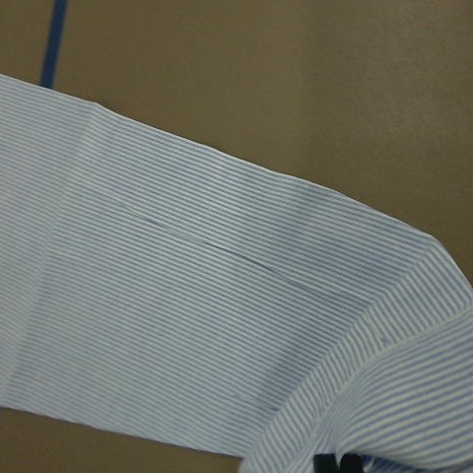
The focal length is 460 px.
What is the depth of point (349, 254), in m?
0.230
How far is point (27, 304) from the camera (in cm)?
25.3
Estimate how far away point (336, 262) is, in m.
0.230
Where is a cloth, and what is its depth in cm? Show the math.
Location: (183, 295)
Edge pixels: (199, 448), (283, 174)
Apparent size = √((283 − 199)² + (448 − 174)²) = 287 px
Physical size ≈ 14.6 cm
Distance = focal length × physical size / apparent size = 460 × 14.6 / 287 = 23.4 cm
